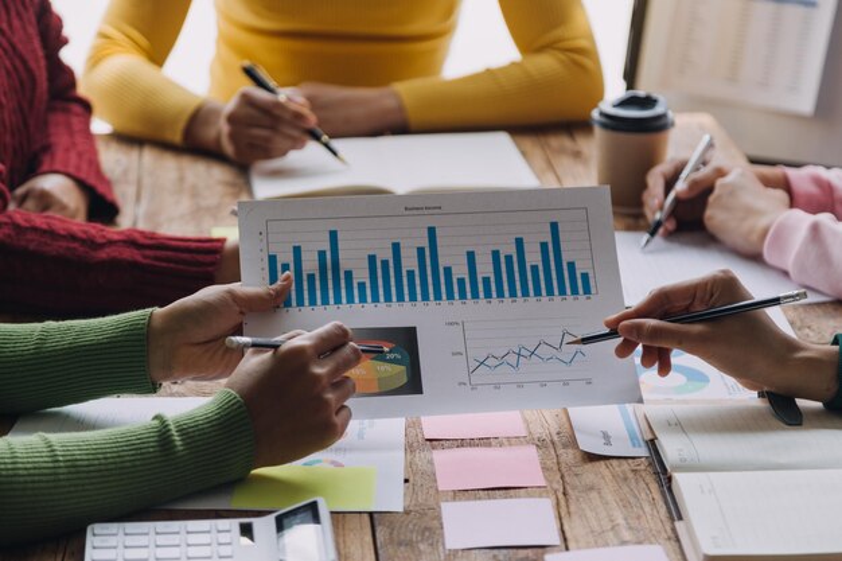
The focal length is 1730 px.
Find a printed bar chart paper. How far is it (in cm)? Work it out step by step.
Location: (451, 295)
Edge pixels: (241, 257), (620, 308)
Size in the image = √((620 - 241)² + (308 - 257)²) = 382 px
Actual size ≈ 29.5 cm
Distance = focal length · actual size / size in the image = 1730 · 29.5 / 382 = 133.6 cm
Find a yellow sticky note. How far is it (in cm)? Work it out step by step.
Location: (307, 487)
Edge pixels: (234, 490), (375, 484)
Size in the image = √((375 - 234)² + (490 - 484)²) = 141 px
Actual size ≈ 10.1 cm
Distance = focal length · actual size / size in the image = 1730 · 10.1 / 141 = 123.9 cm
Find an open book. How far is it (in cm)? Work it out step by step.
Location: (397, 167)
Edge pixels: (252, 175), (523, 159)
Size in the image = √((523 - 252)² + (175 - 159)²) = 271 px
Actual size ≈ 27.8 cm
Distance = focal length · actual size / size in the image = 1730 · 27.8 / 271 = 177.5 cm
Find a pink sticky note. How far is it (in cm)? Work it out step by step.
Location: (499, 524)
Edge pixels: (443, 525), (554, 522)
Size in the image = √((554 - 443)² + (525 - 522)²) = 111 px
Actual size ≈ 7.8 cm
Distance = focal length · actual size / size in the image = 1730 · 7.8 / 111 = 121.6 cm
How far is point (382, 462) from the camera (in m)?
1.269
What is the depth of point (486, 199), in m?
1.365
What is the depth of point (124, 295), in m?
1.500
